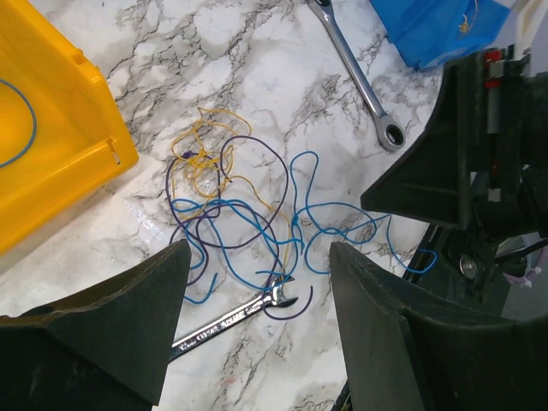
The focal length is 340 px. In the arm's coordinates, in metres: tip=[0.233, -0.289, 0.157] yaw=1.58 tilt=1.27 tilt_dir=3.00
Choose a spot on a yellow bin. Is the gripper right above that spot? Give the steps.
Yellow bin: pixel (90, 128)
Going straight down, the gripper lands at: (194, 289)
Gap right in the picture ≈ -0.092 m
Gap up in the picture ≈ 0.107 m
Picture right, in the arm's axes = (cos(yaw), sin(yaw)) = (cos(1.58), sin(1.58)) = (-0.009, 1.000)
Picture up, in the arm's axes = (-sin(yaw), cos(yaw)) = (-1.000, -0.009)
Move = gap right × picture right + gap up × picture up = -0.092 × (-0.009, 1.000) + 0.107 × (-1.000, -0.009) = (-0.106, -0.093) m
Goal = tip + move = (0.233, -0.289) + (-0.106, -0.093) = (0.127, -0.382) m
Distance to move = √((-0.106)² + (-0.093)²) = 0.141 m
Lined up (within 0.02 m)? 0.141 ≥ 0.02, so no
